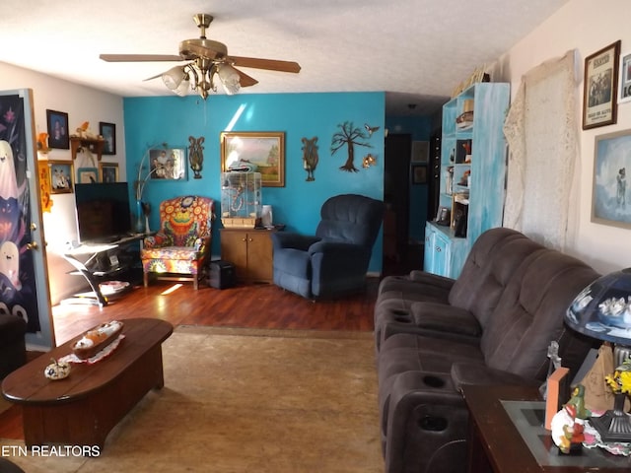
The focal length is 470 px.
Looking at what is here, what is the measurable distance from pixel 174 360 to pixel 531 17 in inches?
126

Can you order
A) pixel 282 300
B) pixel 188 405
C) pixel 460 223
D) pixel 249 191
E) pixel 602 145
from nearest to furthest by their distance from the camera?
pixel 602 145
pixel 188 405
pixel 460 223
pixel 282 300
pixel 249 191

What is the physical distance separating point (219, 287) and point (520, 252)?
354 cm

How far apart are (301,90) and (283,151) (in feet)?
2.47

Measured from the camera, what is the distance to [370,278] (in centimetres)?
572

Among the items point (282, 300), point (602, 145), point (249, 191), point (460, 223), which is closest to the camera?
point (602, 145)

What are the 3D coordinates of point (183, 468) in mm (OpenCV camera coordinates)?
(-598, 1055, 2125)

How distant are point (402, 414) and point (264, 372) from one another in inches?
61.4

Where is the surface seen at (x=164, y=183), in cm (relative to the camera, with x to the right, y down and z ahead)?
(-194, -68, 599)

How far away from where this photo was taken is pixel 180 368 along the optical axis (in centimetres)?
316

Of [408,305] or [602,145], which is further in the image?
[408,305]

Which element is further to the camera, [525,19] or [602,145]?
[525,19]

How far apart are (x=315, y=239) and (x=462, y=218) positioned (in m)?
1.88

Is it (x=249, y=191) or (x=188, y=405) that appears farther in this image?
(x=249, y=191)

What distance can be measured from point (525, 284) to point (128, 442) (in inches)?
80.6

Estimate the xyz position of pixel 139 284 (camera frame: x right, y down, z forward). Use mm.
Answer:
(-2060, 560, 5477)

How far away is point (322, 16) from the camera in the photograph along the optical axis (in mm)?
2822

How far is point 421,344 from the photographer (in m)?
2.38

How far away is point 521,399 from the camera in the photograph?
1534 millimetres

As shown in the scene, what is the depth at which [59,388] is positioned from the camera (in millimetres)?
2086

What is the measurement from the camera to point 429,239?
191 inches

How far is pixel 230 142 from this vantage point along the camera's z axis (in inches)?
227

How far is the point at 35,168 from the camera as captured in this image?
3.17 metres
